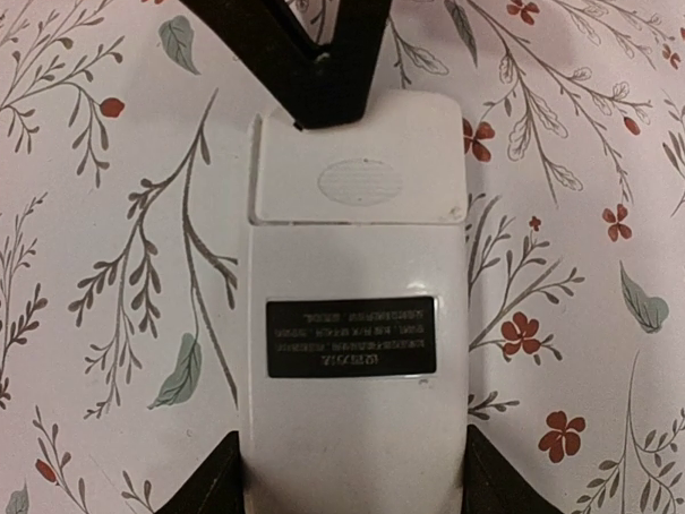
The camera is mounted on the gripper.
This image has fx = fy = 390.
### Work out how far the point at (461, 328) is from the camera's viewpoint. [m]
0.082 m

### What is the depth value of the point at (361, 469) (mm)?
78 mm

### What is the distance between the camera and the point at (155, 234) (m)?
0.105 m

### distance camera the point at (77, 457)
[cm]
9.7 cm

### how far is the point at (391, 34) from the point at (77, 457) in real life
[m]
0.176 m

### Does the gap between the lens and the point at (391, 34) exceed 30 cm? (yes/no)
no

